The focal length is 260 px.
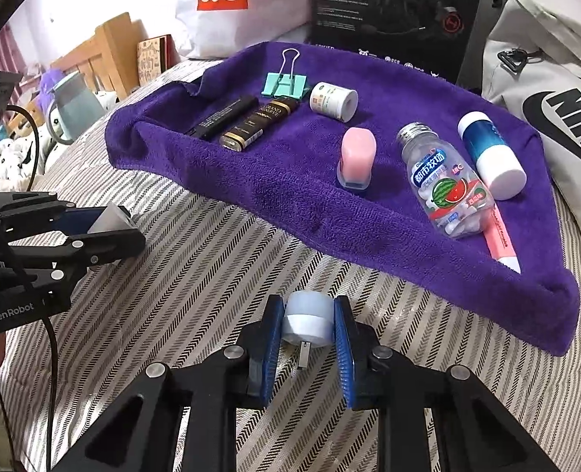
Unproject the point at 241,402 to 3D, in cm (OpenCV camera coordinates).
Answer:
(-1.6, 5.1, 6.6)

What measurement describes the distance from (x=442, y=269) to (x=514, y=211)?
112 millimetres

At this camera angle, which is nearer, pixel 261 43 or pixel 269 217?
pixel 269 217

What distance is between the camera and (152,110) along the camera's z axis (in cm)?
18.3

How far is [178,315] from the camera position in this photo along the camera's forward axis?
12.7cm

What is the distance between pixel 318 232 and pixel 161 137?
0.130 metres

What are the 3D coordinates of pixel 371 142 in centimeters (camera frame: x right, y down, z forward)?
(4.5, -5.3, 13.3)

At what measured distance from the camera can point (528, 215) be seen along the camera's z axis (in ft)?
0.435

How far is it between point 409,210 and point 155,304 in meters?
0.163

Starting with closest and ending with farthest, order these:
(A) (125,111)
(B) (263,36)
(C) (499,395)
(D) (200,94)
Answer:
1. (C) (499,395)
2. (A) (125,111)
3. (D) (200,94)
4. (B) (263,36)

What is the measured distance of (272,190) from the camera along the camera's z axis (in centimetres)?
13.1

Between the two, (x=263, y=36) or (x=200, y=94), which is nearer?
(x=200, y=94)

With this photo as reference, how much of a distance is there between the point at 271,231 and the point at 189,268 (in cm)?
5.4

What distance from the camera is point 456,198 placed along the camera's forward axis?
0.387ft

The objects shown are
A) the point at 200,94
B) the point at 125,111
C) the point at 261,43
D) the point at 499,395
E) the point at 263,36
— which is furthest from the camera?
the point at 263,36

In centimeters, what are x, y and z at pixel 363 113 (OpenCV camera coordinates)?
(6.4, -11.1, 20.6)

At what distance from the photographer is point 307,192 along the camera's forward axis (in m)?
0.119

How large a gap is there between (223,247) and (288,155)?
0.081 metres

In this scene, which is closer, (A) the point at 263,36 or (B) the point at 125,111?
(B) the point at 125,111

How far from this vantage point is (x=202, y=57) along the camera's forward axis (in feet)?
1.072

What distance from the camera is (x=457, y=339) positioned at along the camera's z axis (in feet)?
0.354

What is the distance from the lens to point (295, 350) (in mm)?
115
